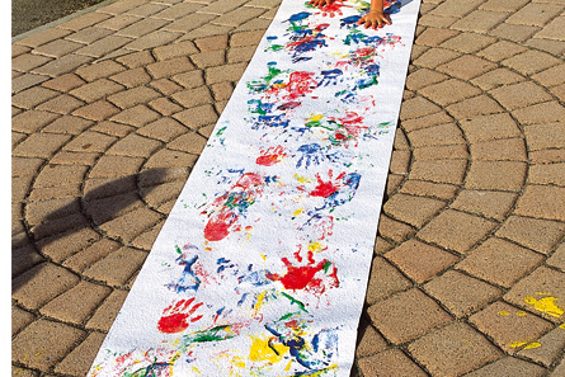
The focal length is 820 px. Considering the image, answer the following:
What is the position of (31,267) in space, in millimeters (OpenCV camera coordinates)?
(-880, 275, 2907)

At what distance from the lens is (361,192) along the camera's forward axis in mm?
3084

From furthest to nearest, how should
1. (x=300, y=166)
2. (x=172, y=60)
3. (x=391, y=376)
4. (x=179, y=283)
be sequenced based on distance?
(x=172, y=60)
(x=300, y=166)
(x=179, y=283)
(x=391, y=376)

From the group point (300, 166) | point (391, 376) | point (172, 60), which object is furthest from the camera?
point (172, 60)

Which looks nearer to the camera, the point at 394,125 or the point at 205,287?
the point at 205,287

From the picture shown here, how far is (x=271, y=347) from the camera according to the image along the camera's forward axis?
2.44m

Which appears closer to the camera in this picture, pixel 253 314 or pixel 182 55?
pixel 253 314

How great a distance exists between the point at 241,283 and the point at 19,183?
1214mm

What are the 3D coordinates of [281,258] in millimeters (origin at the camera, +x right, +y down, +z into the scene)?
(-4, 236, 2799)

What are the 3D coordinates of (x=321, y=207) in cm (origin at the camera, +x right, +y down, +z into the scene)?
(14, 7, 303)

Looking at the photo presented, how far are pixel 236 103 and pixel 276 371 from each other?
1.70 m

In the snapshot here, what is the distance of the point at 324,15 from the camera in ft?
15.1

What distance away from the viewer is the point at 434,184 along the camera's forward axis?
10.1 ft

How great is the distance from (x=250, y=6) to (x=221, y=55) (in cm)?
74

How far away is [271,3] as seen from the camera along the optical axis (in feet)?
16.2

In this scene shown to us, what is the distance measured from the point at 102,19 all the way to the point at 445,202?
9.40 feet

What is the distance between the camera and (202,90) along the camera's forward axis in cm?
395

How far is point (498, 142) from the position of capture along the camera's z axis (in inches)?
129

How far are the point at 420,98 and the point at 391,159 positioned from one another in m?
0.53

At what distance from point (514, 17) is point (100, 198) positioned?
245cm

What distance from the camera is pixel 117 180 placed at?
10.9 ft

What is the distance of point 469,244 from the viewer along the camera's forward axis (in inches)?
108

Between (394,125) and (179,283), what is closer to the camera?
(179,283)
